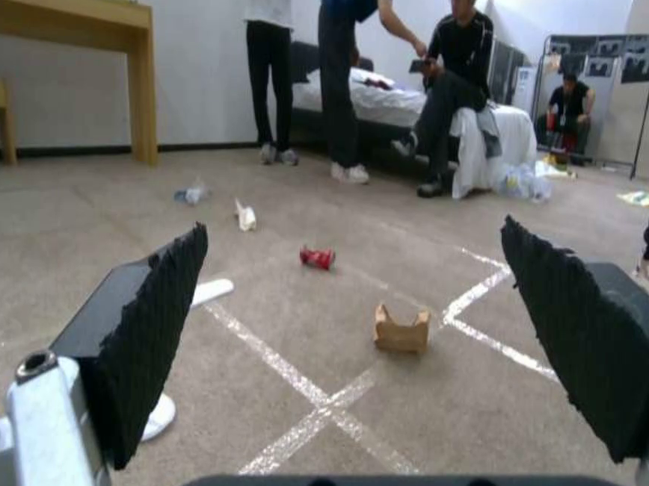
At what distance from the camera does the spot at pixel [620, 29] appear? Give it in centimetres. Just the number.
498.0
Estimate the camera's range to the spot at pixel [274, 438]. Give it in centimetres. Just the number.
70.2
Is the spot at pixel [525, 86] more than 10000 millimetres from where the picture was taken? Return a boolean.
False
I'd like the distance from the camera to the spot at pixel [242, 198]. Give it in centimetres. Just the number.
211.0
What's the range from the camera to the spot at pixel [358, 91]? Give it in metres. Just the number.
3.295
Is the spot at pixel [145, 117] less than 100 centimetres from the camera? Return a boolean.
False
